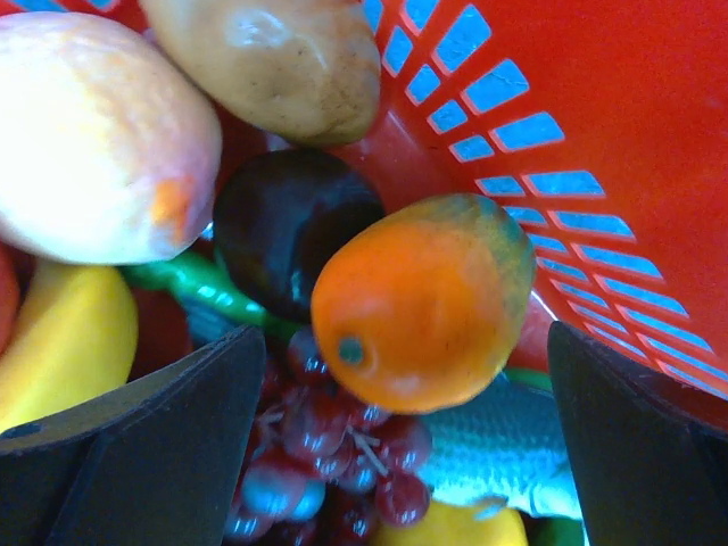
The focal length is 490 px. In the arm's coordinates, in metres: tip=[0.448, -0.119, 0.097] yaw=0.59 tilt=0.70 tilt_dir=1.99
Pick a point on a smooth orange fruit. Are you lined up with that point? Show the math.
Smooth orange fruit: pixel (421, 295)
Going straight down, the gripper lands at: (404, 335)
Error right in the image ≈ 0.002 m
Error up in the image ≈ 0.018 m
Image right, in the arm's axes = (cos(yaw), sin(yaw)) = (cos(0.59), sin(0.59)) = (0.831, 0.556)
Image up, in the arm's axes = (-sin(yaw), cos(yaw)) = (-0.556, 0.831)
Move = error right × image right + error up × image up = 0.002 × (0.831, 0.556) + 0.018 × (-0.556, 0.831) = (-0.008, 0.016) m
Target = tip + move = (0.448, -0.119) + (-0.008, 0.016) = (0.440, -0.103) m
Distance to move = √((-0.008)² + 0.016²) = 0.018 m
Lined up (within 0.02 m)? 0.018 < 0.02, so yes
